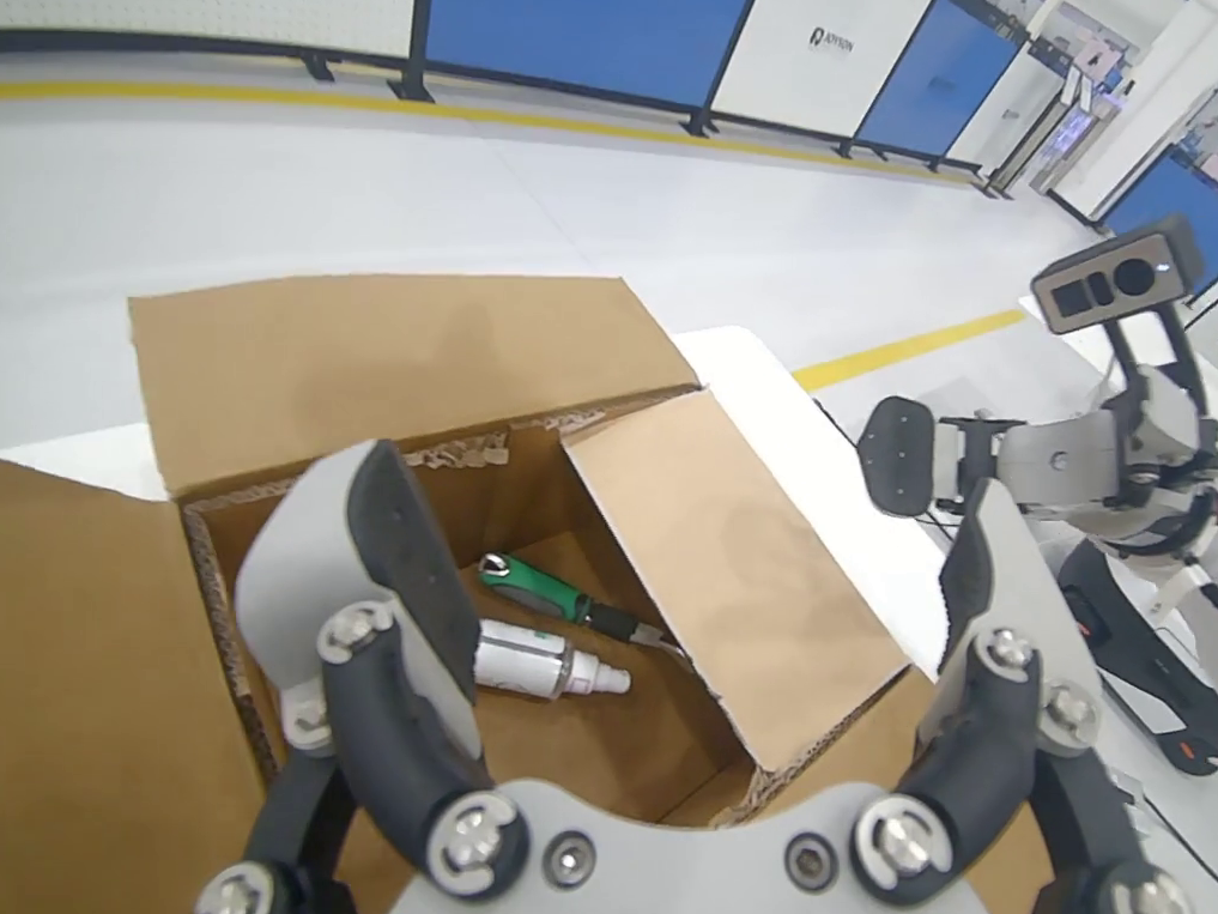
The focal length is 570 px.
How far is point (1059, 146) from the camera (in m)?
5.402
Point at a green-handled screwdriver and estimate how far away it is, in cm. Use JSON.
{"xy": [546, 593], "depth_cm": 41.0}
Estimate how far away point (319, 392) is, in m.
0.283
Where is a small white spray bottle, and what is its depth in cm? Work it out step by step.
Location: (533, 663)
Edges: (546, 699), (559, 637)
Size in the image = sqrt((559 - 546)**2 + (699 - 637)**2) = 63 px
Real size ~ 4.0 cm
Depth = focal length * real size / size in the image = 570 * 4.0 / 63 = 36.2 cm
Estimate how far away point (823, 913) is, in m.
0.055
